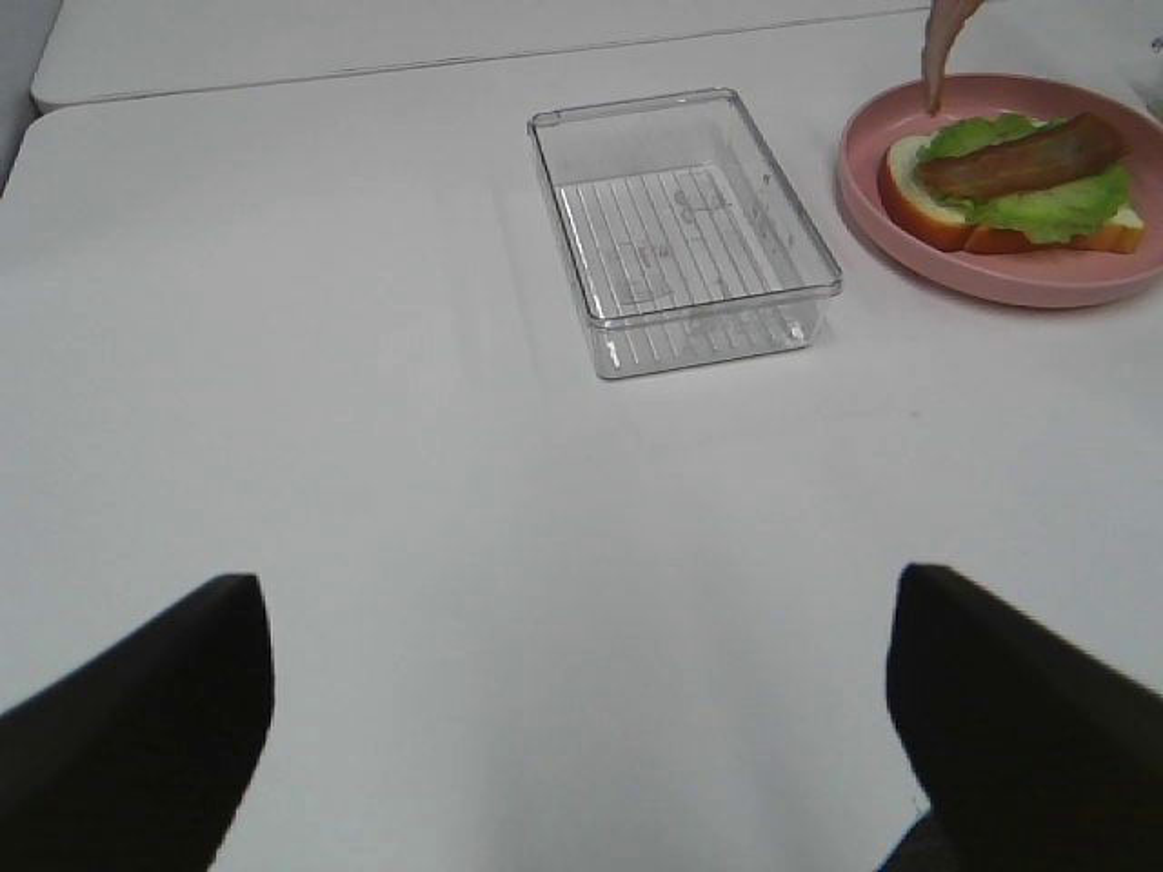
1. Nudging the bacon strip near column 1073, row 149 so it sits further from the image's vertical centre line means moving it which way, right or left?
Right.
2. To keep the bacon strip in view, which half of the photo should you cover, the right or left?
Left.
